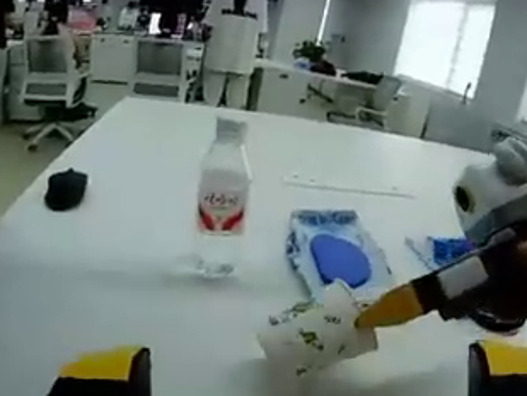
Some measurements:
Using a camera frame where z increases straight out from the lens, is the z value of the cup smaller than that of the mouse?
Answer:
Yes
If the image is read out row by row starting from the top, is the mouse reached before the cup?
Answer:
Yes
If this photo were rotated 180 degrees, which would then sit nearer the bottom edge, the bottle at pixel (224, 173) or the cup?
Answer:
The bottle
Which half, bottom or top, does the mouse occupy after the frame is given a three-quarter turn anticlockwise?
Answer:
Top
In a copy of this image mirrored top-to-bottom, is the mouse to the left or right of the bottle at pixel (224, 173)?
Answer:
Left
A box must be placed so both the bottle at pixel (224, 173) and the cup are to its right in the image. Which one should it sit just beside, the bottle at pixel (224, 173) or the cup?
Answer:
The bottle
